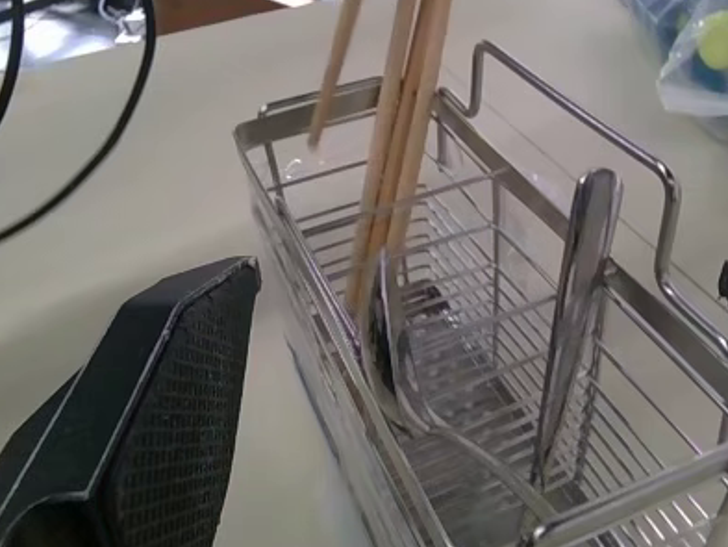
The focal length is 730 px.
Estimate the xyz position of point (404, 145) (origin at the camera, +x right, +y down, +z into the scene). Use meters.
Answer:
(0.016, -0.051, 0.288)

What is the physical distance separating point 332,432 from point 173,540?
28.3 cm

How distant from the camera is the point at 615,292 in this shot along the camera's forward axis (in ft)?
0.66

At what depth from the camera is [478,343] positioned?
34.7 centimetres

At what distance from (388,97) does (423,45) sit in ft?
0.08

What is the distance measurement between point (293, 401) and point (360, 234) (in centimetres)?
11.4

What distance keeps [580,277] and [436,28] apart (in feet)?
0.43

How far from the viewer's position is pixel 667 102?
44.7 centimetres

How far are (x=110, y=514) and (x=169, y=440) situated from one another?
0.01 metres

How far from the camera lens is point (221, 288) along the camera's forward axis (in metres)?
0.09

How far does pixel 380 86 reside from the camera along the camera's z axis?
288mm

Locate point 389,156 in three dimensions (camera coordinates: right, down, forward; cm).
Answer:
(1.0, -4.7, 29.0)

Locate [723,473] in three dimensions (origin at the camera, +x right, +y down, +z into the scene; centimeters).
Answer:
(7.9, 4.4, 16.0)

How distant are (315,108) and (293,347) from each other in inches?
6.13

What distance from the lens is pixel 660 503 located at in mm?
155

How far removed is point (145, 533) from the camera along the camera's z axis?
6.4 centimetres

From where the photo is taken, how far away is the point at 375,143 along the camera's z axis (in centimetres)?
29.0

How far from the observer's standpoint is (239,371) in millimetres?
92
